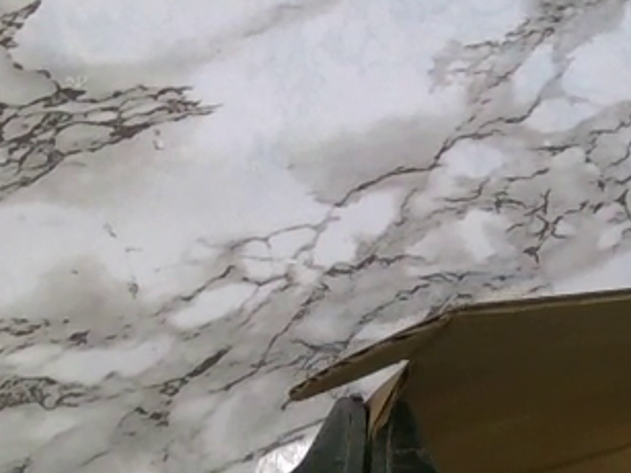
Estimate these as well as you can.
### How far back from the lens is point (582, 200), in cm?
The camera is 26.0 cm from point (582, 200).

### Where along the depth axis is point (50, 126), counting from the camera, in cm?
Roughly 23.4 cm.

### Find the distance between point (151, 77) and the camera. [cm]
About 24.7 cm.

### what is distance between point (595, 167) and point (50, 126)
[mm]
Approximately 169 mm.

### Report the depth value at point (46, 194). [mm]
Approximately 226 mm.

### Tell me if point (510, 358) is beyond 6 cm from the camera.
yep

